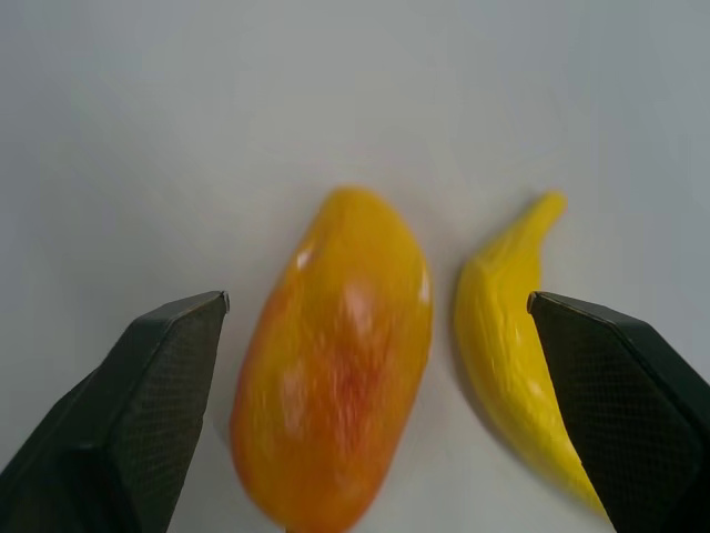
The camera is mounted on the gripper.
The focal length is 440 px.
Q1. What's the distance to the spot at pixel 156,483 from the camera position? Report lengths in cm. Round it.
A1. 6 cm.

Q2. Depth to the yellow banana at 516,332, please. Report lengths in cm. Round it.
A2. 14 cm.

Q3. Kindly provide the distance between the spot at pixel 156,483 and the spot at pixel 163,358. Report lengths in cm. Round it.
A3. 2 cm.

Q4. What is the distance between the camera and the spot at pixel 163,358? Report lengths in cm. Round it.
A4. 7 cm.

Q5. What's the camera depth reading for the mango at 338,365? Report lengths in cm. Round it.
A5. 12 cm.

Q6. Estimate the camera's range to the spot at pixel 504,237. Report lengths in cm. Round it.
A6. 15 cm.

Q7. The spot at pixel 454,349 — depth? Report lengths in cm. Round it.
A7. 16 cm.

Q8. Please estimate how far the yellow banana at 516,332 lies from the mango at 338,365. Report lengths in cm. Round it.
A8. 6 cm.

